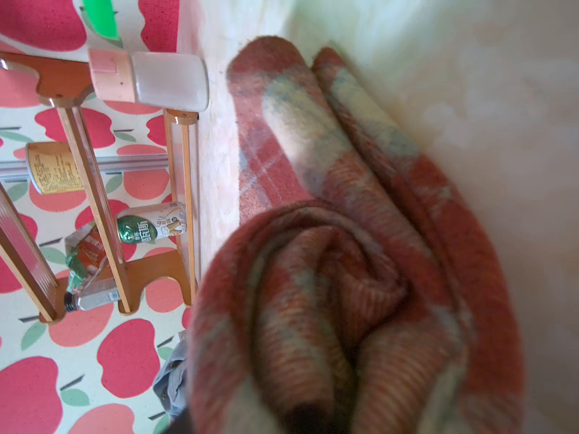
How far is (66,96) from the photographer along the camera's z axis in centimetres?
33.6

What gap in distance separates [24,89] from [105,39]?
21.2cm

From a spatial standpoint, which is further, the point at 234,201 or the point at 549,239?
the point at 234,201

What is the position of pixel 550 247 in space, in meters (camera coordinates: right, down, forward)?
(0.073, 0.008, 0.061)

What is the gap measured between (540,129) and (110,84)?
359 millimetres

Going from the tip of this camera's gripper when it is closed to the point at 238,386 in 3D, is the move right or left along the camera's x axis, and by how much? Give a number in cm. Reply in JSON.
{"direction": "left", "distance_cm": 2.2}

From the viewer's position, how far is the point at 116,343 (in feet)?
2.419

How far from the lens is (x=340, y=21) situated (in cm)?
10.9

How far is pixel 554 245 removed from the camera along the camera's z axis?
0.061m

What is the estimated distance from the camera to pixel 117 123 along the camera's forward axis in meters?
0.671

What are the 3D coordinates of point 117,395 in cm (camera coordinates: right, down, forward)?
(-46.0, 44.8, 71.6)

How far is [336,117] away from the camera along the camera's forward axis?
9.5cm

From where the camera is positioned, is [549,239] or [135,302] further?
[135,302]

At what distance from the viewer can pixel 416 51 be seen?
0.083 meters

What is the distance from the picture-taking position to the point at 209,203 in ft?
1.339

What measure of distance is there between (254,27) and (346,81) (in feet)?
0.424

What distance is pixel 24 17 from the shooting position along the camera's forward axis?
1.288 ft

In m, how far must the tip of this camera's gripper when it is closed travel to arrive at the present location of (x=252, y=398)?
0.041

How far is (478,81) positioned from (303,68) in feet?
0.213

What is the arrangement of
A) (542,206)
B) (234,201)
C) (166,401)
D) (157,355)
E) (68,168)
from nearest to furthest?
(542,206) < (234,201) < (68,168) < (166,401) < (157,355)

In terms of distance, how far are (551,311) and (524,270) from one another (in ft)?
0.039

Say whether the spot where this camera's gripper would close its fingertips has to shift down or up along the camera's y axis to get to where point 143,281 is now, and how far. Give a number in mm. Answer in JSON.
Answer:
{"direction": "down", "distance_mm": 112}

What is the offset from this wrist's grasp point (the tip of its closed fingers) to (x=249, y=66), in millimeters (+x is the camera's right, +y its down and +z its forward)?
(-27, -110, 11)

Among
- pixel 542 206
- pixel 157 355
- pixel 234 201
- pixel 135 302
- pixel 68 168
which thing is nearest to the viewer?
pixel 542 206

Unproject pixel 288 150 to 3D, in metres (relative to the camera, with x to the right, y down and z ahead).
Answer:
(0.000, -0.025, 0.097)

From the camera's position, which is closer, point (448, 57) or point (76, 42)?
point (448, 57)

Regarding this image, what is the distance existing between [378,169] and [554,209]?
50 millimetres
